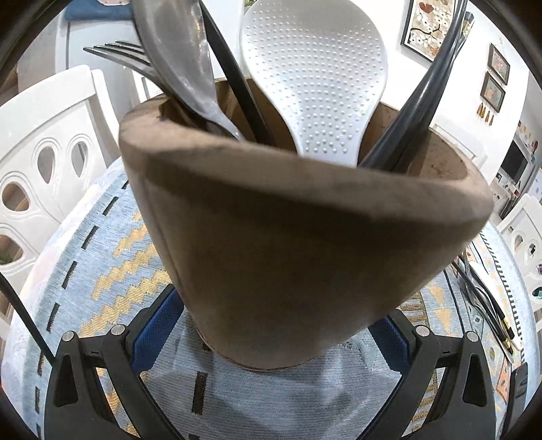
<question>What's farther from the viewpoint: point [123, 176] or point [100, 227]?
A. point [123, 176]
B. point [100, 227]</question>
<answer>A. point [123, 176]</answer>
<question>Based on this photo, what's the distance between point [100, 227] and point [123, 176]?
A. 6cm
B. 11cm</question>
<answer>A. 6cm</answer>
